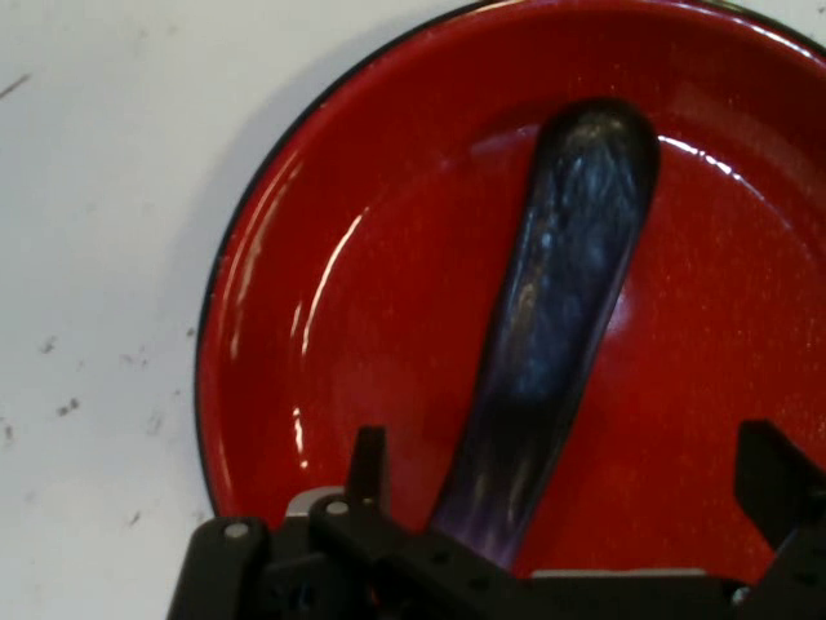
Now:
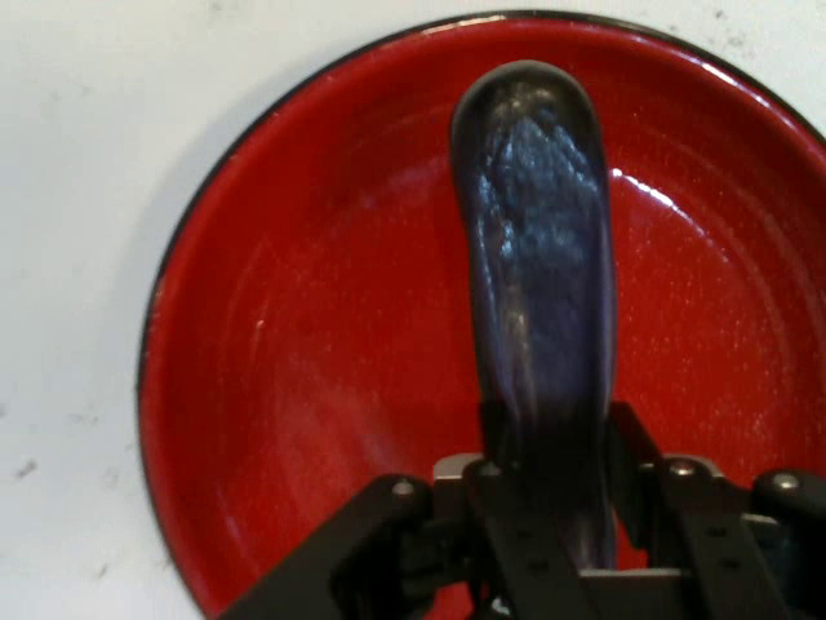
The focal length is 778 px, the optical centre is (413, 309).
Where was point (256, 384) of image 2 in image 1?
[314, 340]
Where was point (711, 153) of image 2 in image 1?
[805, 146]
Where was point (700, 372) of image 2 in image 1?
[770, 369]
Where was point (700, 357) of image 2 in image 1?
[771, 353]
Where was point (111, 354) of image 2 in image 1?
[167, 298]
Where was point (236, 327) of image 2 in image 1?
[300, 281]
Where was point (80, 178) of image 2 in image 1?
[152, 117]
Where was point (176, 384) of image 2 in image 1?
[238, 331]
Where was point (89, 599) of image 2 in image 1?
[121, 545]
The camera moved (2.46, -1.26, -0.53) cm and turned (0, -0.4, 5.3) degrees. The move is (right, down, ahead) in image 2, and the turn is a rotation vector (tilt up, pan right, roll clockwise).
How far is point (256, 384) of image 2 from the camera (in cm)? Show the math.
In image 1: (314, 340)
Lens distortion: small
Without the rotation = (314, 340) rotated by (0, 0.4, -5.3) degrees = (323, 349)
Shift in x = 323 - 256 = 67 px
Pixels from centre = 323 - 413 = -90 px
Depth = (focal length * move right - pixels from centre * move ahead) / shift = (778 * 2.46 - (-90) * (-0.53)) / 67 = (1913.88 - 47.7) / 67 = 1866.18 / 67 = 27.9 cm
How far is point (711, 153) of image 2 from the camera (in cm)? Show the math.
In image 1: (805, 146)
Lens distortion: small
Without the rotation = (805, 146) rotated by (0, 0.4, -5.3) degrees = (795, 110)
Shift in x = 795 - 711 = 84 px
Pixels from centre = 795 - 413 = 382 px
Depth = (focal length * move right - pixels from centre * move ahead) / shift = (778 * 2.46 - 382 * (-0.53)) / 84 = (1913.88 - (-202.46)) / 84 = 2116.34 / 84 = 25.2 cm
